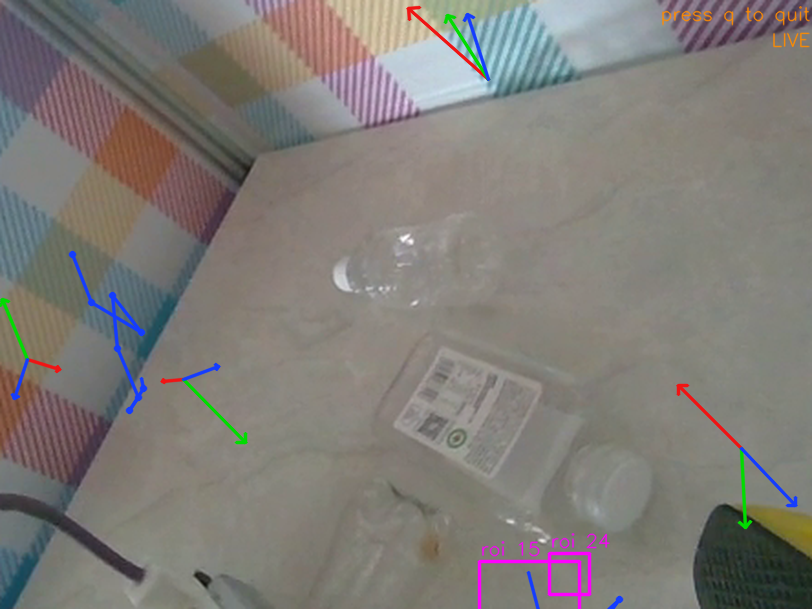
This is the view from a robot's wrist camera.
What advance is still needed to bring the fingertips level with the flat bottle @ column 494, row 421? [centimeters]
It's 25.5 centimeters.
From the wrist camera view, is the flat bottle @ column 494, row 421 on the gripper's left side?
nope
